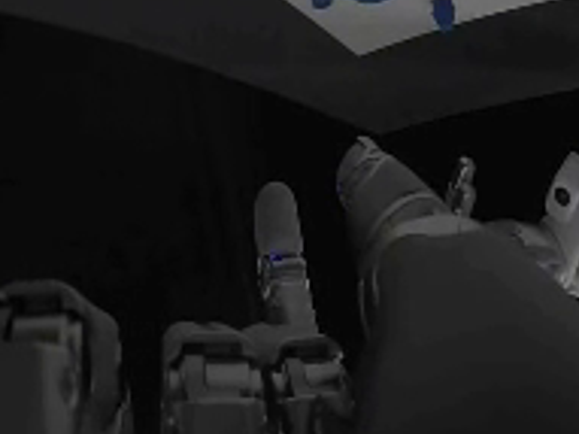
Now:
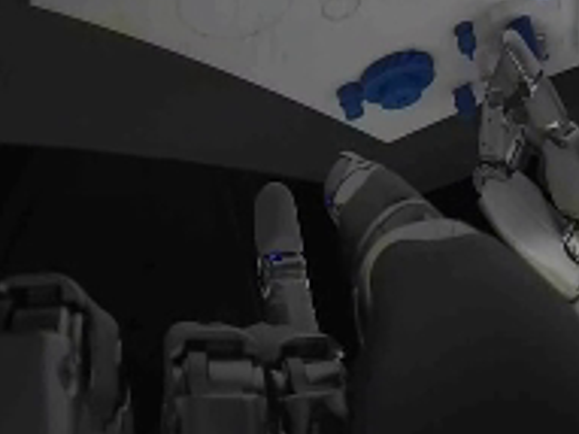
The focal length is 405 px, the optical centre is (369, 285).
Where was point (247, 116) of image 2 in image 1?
out of view
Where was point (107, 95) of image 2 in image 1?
out of view
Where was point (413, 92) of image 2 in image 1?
out of view
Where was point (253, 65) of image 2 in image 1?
out of view
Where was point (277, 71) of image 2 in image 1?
out of view
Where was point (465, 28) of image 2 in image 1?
out of view
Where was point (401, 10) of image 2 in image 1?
out of view
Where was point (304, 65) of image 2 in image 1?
out of view
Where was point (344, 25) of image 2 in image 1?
out of view
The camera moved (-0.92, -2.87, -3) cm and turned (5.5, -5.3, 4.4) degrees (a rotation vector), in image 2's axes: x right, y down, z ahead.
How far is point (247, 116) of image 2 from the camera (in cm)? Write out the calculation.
Match in image 1: out of view, so can't triangulate
Depth by eye ≈ 32.3 cm
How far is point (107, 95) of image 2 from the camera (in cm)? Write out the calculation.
Match in image 1: out of view, so can't triangulate
Depth by eye ≈ 22.6 cm
